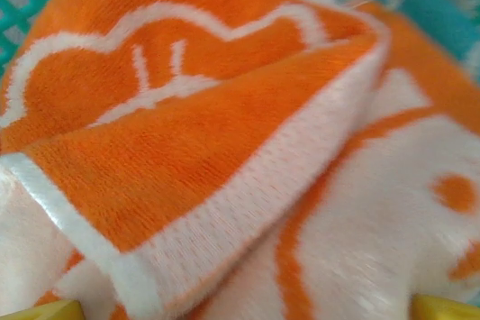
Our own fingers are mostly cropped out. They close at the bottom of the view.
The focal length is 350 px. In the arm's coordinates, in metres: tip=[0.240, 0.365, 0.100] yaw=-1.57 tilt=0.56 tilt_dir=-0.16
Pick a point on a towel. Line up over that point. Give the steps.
Towel: pixel (232, 160)
Where the gripper would land: (244, 314)
Gap right in the image ≈ -0.003 m
Gap up in the image ≈ 0.042 m
Image right, in the arm's axes = (cos(yaw), sin(yaw)) = (cos(-1.57), sin(-1.57)) = (0.001, -1.000)
Image up, in the arm's axes = (-sin(yaw), cos(yaw)) = (1.000, 0.001)
Move = gap right × image right + gap up × image up = -0.003 × (0.001, -1.000) + 0.042 × (1.000, 0.001) = (0.042, 0.003) m
New position = tip + move = (0.240, 0.365) + (0.042, 0.003) = (0.282, 0.368) m
Length of the move = √(0.042² + 0.003²) = 0.042 m
Lined up before moving (within 0.02 m)? 0.042 ≥ 0.02, so no
